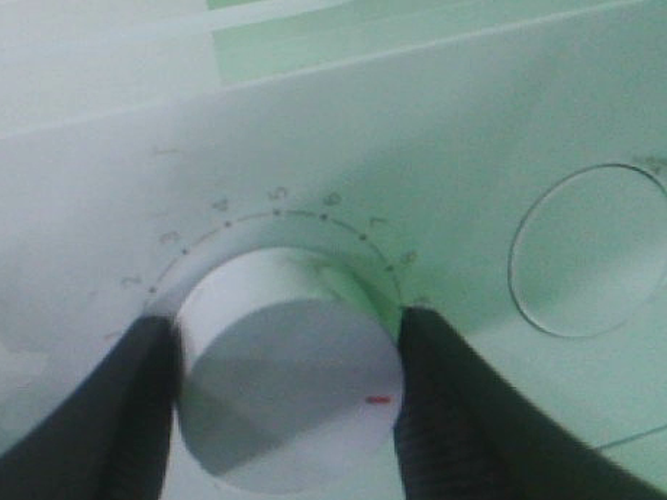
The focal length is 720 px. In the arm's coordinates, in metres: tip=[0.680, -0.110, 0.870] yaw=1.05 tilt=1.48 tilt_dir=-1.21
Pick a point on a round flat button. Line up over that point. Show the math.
Round flat button: at (592, 251)
Where the gripper would land: (274, 371)
Offset right in the picture ≈ -0.012 m, after correcting for the viewing angle (in raw pixels, the point is right of the landing spot)
Offset up in the picture ≈ -0.003 m
Picture right, in the arm's axes = (cos(yaw), sin(yaw)) = (cos(1.05), sin(1.05)) = (0.498, 0.867)
Picture up, in the arm's axes = (-sin(yaw), cos(yaw)) = (-0.867, 0.498)
Move = offset right × picture right + offset up × picture up = -0.012 × (0.498, 0.867) + (-0.003) × (-0.867, 0.498) = (-0.003, -0.012) m
Target = tip + move = (0.680, -0.110) + (-0.003, -0.012) = (0.677, -0.122) m
Distance to move = √((-0.003)² + (-0.012)²) = 0.012 m
Lined up already (within 0.02 m)? 0.012 < 0.02, so yes
